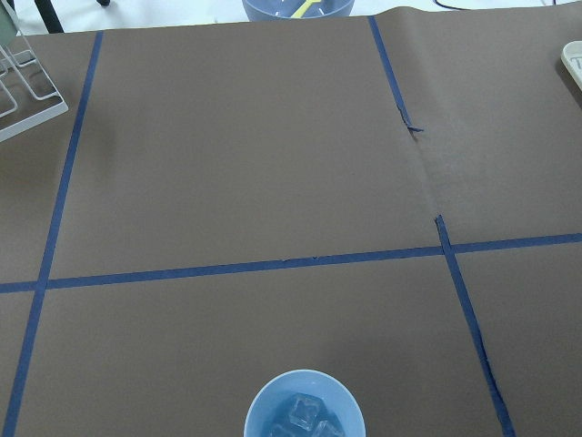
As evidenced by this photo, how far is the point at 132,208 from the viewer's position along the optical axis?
0.45 meters

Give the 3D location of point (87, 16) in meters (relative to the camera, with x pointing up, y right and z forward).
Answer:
(0.384, -0.384, 0.793)

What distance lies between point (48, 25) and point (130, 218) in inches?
17.96

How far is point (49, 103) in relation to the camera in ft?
1.73

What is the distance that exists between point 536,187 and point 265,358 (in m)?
0.35

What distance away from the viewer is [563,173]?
47.9 centimetres

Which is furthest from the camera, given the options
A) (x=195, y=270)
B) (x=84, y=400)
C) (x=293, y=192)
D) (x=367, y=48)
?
(x=367, y=48)

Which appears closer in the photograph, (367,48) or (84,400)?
(84,400)

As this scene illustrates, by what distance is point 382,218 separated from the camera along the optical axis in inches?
17.58

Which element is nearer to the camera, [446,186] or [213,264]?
[213,264]

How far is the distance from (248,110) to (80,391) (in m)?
0.35

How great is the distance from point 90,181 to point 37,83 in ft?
0.62

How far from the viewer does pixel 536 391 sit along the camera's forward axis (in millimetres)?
357

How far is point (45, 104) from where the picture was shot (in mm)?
527

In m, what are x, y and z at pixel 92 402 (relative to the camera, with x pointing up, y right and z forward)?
(-0.152, -0.167, 0.353)

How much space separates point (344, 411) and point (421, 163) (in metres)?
0.30

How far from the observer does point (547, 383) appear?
14.18 inches

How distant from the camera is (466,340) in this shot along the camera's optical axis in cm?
38.0

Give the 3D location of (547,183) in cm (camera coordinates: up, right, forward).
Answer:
(4.2, 28.7, 47.2)

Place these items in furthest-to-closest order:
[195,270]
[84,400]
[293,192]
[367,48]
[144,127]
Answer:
[367,48], [144,127], [293,192], [195,270], [84,400]

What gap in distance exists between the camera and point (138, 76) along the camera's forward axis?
1.843 feet

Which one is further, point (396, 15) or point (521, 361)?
point (396, 15)
